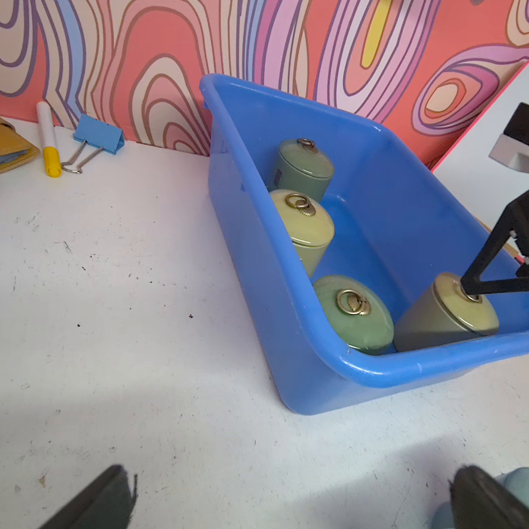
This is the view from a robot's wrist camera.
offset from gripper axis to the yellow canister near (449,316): right: 16.0cm, down: 8.8cm
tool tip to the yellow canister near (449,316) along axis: 23.6cm
